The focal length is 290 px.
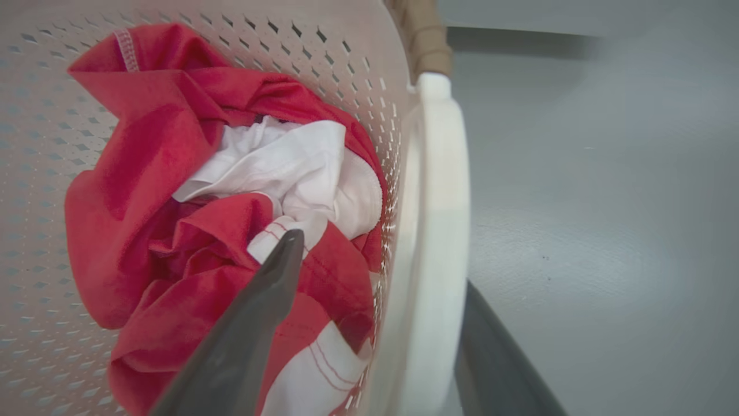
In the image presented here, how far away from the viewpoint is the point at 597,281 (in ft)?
0.620

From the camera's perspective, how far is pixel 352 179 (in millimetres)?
159

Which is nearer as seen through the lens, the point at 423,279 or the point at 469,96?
the point at 423,279

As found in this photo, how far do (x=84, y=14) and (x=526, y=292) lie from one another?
32.1 centimetres

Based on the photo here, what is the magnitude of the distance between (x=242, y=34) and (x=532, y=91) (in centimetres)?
19.6

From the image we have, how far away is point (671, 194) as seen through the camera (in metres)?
0.184

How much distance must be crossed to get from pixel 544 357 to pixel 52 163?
0.375 m

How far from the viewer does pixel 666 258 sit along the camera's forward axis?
0.182m

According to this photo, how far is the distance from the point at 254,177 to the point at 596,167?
223 millimetres

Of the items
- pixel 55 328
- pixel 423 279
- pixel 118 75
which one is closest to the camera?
pixel 423 279

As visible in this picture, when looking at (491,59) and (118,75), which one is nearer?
(118,75)

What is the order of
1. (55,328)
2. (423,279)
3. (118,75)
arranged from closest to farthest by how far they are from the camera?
(423,279) < (118,75) < (55,328)

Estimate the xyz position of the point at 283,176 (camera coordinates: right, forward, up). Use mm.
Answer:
(-43, 141, 27)

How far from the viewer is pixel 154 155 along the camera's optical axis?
0.133 m

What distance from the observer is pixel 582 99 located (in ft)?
0.655

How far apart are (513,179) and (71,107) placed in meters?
0.322

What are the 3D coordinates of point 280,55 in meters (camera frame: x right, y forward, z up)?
(-0.048, 0.150, 0.094)

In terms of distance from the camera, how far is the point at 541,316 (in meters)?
0.194

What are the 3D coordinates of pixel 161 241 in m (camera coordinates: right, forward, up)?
(-0.103, 0.138, -0.006)

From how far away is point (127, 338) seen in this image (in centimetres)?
11.0

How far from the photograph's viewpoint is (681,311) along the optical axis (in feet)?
0.581
